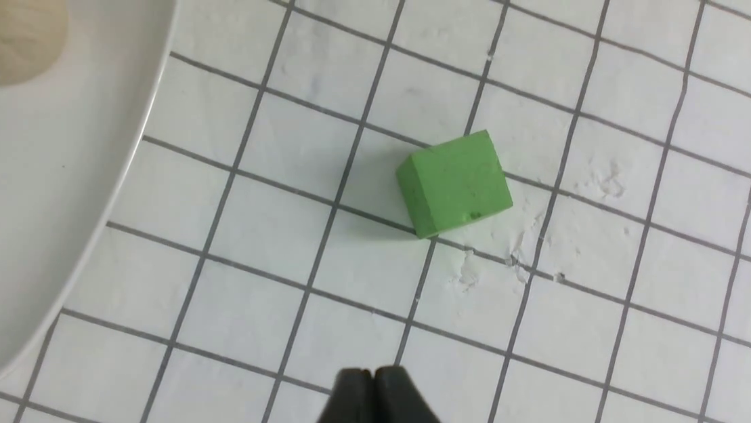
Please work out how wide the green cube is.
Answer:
46 mm
